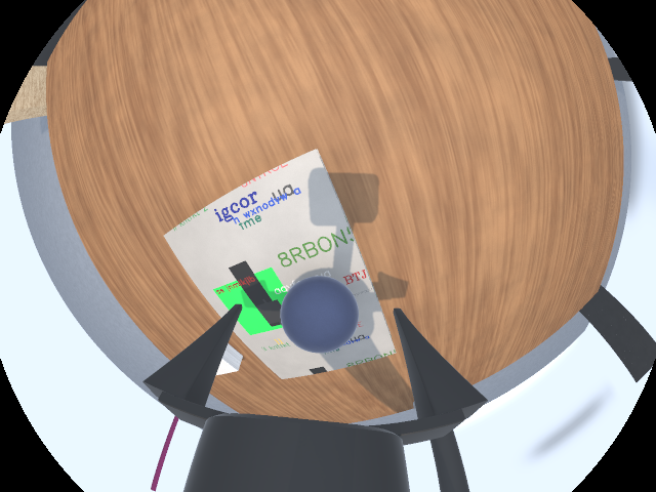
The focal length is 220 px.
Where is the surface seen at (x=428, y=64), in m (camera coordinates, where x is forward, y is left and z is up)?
(0.130, -0.091, 0.165)

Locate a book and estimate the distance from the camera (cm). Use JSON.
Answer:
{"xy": [277, 253], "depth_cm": 18.0}

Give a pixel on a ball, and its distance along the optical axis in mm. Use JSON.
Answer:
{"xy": [319, 314], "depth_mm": 138}

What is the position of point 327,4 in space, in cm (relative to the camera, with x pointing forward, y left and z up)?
(10.5, 0.0, 21.7)

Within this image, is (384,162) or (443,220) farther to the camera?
(443,220)

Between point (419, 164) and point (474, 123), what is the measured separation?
78 millimetres

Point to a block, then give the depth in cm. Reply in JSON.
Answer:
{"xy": [230, 361], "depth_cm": 25.9}

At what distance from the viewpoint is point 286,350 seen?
23.6cm

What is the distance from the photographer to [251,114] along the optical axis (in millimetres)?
154

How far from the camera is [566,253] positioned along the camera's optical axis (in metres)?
0.22

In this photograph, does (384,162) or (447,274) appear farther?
(447,274)

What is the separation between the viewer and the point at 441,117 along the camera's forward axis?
0.502 ft

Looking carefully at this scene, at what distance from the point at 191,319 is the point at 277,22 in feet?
1.22

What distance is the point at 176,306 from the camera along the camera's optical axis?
0.25m

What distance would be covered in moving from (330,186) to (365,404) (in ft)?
1.46

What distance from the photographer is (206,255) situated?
181mm

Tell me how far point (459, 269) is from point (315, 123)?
0.22 metres

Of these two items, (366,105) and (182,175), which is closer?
(366,105)

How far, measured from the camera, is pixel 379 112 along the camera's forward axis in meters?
0.15

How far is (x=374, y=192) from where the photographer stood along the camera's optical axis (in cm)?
18.6
